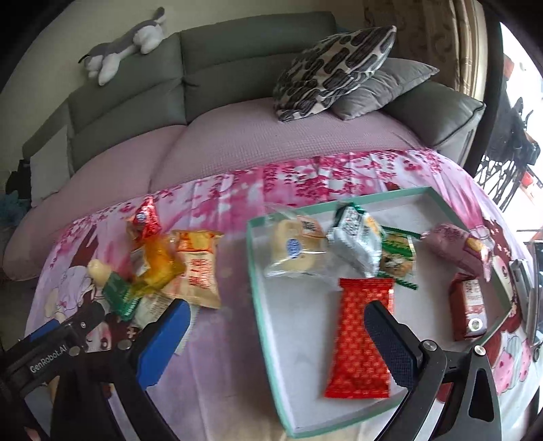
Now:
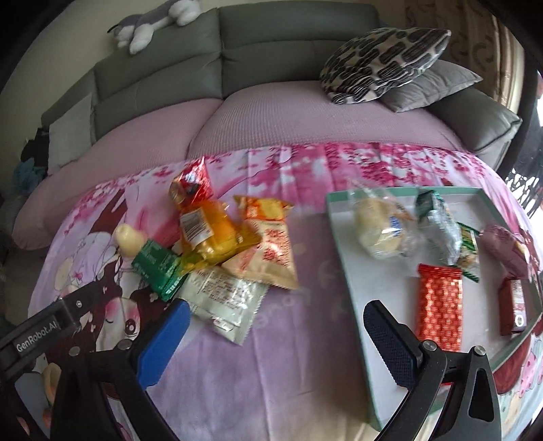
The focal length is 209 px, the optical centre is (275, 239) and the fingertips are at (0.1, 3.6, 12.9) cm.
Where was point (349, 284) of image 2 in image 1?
[255, 304]
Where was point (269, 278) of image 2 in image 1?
[197, 300]
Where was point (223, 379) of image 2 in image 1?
[169, 383]
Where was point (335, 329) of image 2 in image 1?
[254, 342]
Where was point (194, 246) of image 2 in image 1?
[137, 277]
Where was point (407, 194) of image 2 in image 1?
[327, 210]
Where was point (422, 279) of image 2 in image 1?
[343, 293]
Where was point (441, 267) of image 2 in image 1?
[365, 279]
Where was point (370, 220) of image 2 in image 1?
[275, 244]
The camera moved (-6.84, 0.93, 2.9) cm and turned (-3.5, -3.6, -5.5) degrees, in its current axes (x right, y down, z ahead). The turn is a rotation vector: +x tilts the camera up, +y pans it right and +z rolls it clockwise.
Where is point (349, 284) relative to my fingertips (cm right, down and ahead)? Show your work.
Same point in image 1: (255, 304)
Lens distortion: small
Corrected for the turn = (255, 304) rotated by (3.5, 3.6, 5.5) degrees = (263, 288)
Disparity in x = 263 - 349 = -86 px
Pixels from centre = 263 - 275 = -12 px
Depth = (focal length * move right - pixels from centre * move ahead) / disparity = (209 * (-6.84) - (-12) * 2.9) / (-86) = (-1429.56 - (-34.8)) / (-86) = -1394.76 / (-86) = 16.2 cm
Right of the camera ≈ 6.1 cm
Down from the camera ≈ 3.7 cm
From the fingertips = (right, down, depth) - fingertips = (6.1, 3.7, 16.2) - (0.1, 3.6, 12.9) = (6.0, 0.1, 3.3) cm
Is that point where the fingertips would close? no
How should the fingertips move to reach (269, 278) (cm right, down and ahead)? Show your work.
Same point in image 1: (197, 300)
Lens distortion: too large to triangulate
Depth ≈ 18.1 cm
Right of the camera = (x - centre x) * depth / focal length = (269 - 275) * 18.1 / 209 = -0.5 cm
Down from the camera = (y - centre y) * depth / focal length = (278 - 239) * 18.1 / 209 = 3.4 cm
From the fingertips = (right, down, depth) - fingertips = (-0.5, 3.4, 18.1) - (0.1, 3.6, 12.9) = (-0.6, -0.2, 5.2) cm
Is that point where the fingertips would close? no
